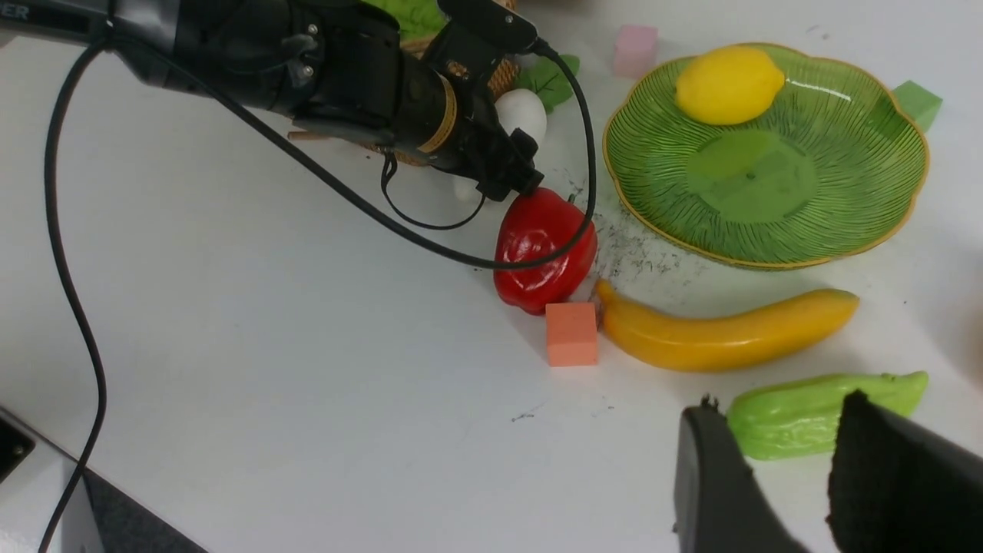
**How wide is the lemon where the fingers would close on it in inches?**
about 3.5 inches

**Estimate depth: the banana at (742,340). I need it in inches.**
about 18.9 inches

**Of the green gourd and the plate at (783,190), which lies nearer to the camera?**
the green gourd

